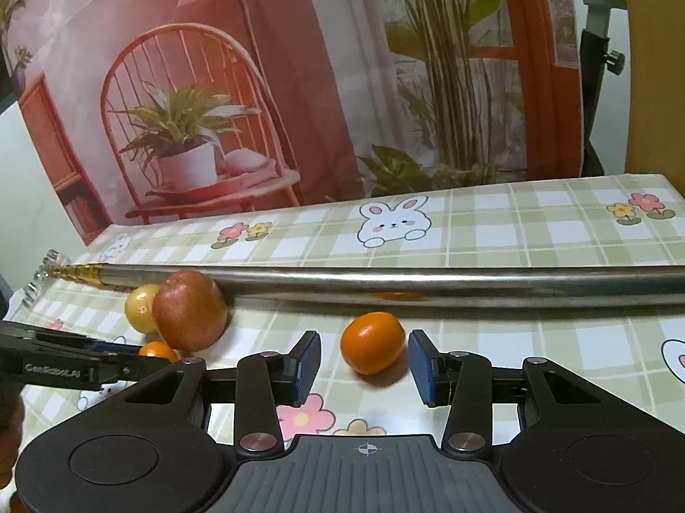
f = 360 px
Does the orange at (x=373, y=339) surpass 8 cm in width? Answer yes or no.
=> No.
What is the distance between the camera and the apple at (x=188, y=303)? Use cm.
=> About 24.7 cm.
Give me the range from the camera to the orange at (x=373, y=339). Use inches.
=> About 8.0 in.
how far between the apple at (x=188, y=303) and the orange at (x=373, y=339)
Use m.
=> About 0.146 m.
